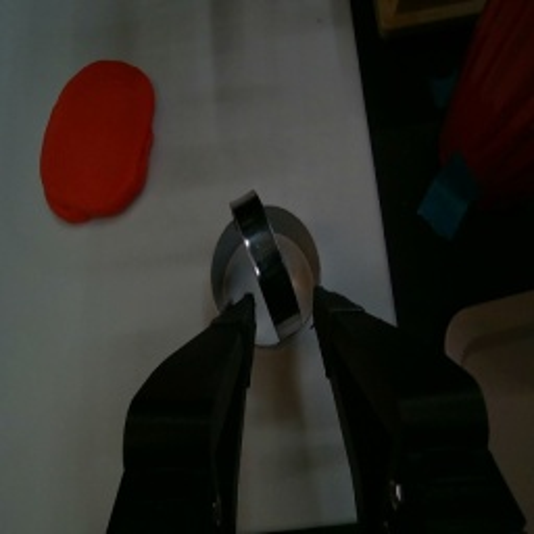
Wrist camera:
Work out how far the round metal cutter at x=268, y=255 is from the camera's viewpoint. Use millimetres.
Maybe 131 mm.

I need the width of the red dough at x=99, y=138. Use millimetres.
My estimate is 70 mm.

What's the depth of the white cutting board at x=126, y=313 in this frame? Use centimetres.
About 19.5 cm.

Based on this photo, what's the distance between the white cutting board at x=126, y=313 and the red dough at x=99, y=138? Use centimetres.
8.8 cm

